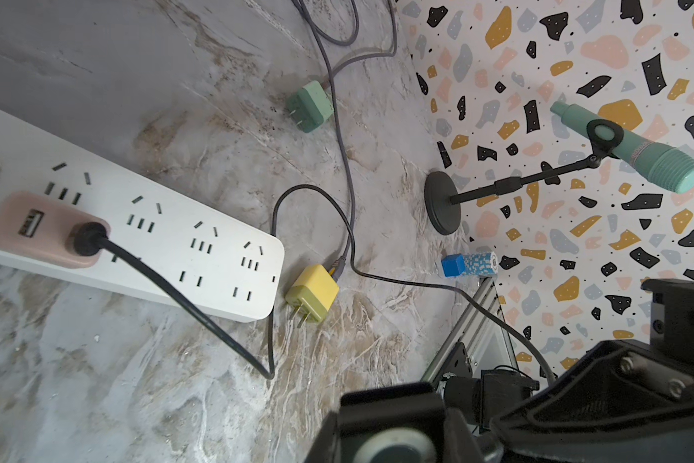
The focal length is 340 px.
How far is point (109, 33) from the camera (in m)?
0.26
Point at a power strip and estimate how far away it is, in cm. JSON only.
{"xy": [219, 258], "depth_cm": 27.4}
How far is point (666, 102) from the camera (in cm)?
54.8
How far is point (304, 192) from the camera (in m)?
0.39
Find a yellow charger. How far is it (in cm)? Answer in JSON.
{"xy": [312, 294], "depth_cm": 34.5}
